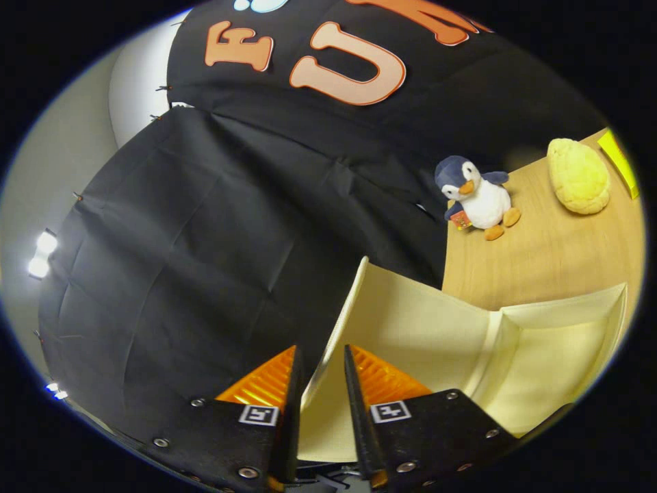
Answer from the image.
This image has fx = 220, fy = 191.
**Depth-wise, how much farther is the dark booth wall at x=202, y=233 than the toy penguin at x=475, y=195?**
30 cm

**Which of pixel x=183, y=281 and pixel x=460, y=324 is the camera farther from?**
Pixel x=183, y=281

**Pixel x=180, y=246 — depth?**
65 cm

